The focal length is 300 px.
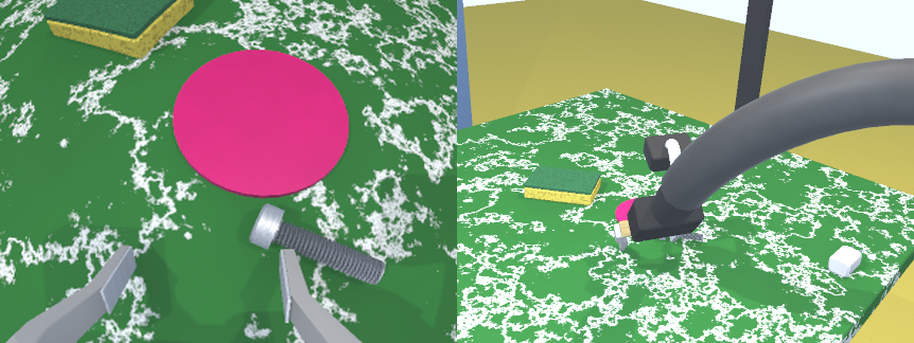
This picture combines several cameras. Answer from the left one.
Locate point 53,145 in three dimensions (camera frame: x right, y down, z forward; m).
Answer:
(-0.106, -0.017, 0.158)

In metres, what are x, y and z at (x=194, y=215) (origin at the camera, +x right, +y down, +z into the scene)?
(-0.016, 0.021, 0.139)

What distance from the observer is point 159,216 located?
139mm

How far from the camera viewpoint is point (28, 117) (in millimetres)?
169

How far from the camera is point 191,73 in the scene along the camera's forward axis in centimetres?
17.5

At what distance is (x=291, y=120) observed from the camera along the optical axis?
0.155m

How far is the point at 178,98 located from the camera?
6.38 inches

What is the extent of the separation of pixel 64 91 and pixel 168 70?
73mm

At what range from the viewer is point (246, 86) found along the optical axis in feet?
0.540

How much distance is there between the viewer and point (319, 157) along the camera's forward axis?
0.145 m

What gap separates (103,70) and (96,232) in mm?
108

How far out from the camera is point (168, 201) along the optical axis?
142mm

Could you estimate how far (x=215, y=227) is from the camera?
0.137 meters

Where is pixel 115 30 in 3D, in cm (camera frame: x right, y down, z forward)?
(-7.1, -8.8, 16.3)
